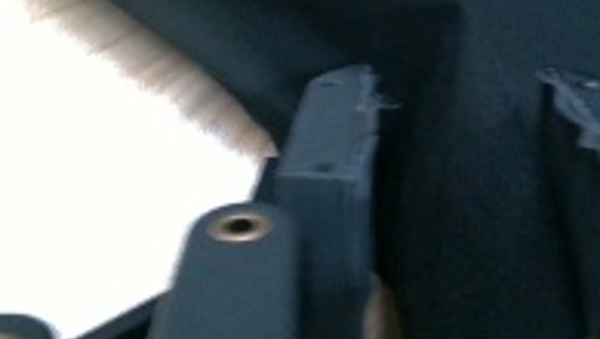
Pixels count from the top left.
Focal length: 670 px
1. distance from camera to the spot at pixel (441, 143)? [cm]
10.2 cm
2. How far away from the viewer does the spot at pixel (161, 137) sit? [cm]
11.4 cm
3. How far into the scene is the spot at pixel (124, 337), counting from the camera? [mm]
68 mm
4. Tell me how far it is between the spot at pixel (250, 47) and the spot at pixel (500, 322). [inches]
2.2 in
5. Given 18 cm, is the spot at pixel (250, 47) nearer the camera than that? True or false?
true
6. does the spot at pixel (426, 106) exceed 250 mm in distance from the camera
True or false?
false
